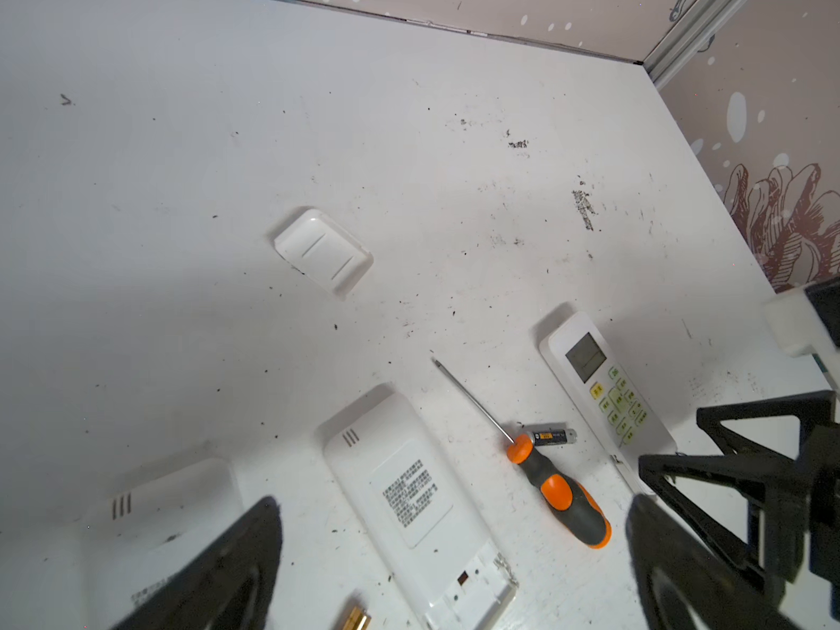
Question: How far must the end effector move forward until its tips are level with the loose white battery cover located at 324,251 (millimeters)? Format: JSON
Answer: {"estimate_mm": 168}

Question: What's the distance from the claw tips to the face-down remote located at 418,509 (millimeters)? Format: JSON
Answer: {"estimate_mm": 112}

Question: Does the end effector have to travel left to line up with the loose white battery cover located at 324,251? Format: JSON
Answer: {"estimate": true}

